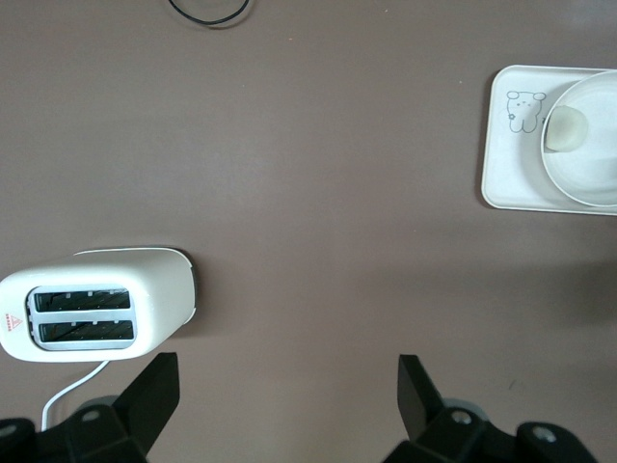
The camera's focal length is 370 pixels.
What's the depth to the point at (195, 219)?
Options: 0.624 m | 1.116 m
0.624 m
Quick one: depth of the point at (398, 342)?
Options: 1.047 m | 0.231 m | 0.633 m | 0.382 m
0.633 m
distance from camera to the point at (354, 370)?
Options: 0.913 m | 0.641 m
0.641 m
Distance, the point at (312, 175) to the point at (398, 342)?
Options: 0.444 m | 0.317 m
0.317 m
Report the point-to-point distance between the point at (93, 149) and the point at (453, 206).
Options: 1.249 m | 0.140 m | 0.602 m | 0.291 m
0.602 m
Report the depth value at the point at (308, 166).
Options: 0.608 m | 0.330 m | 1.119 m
0.608 m
